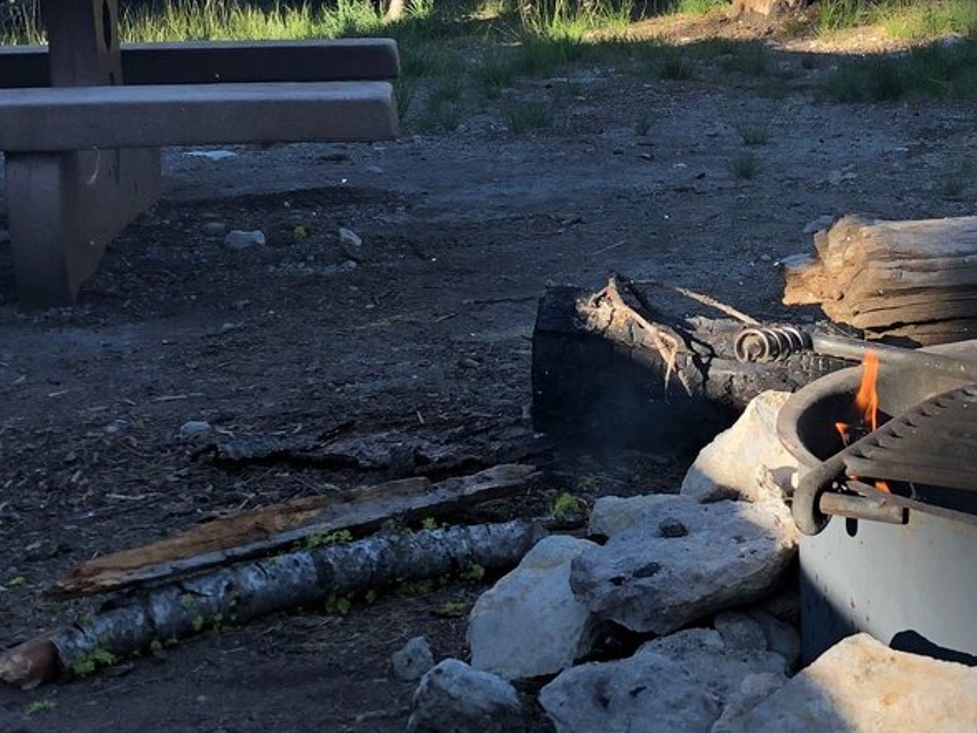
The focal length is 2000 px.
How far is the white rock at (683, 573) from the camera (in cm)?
293.2
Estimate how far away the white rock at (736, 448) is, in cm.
340.6
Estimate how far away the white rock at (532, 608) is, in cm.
293.2
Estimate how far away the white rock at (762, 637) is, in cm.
297.1
